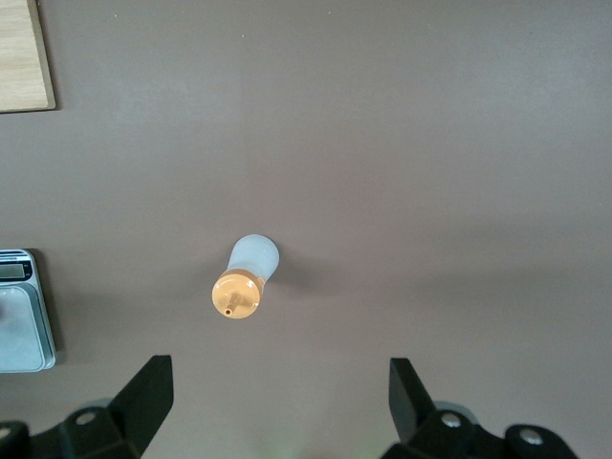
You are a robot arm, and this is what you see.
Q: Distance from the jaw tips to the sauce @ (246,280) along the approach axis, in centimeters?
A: Around 23.7 cm to go.
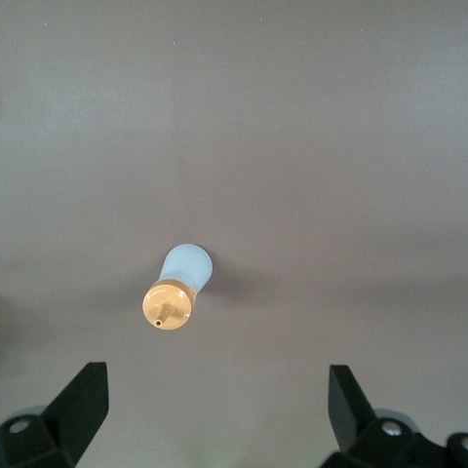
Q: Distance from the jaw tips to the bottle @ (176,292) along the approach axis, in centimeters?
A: Around 23.8 cm to go.
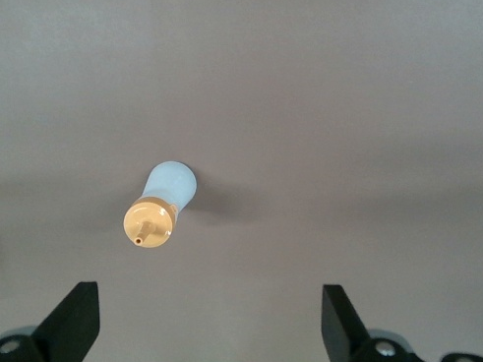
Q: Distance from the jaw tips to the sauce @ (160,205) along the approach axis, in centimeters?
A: Around 24.3 cm to go.
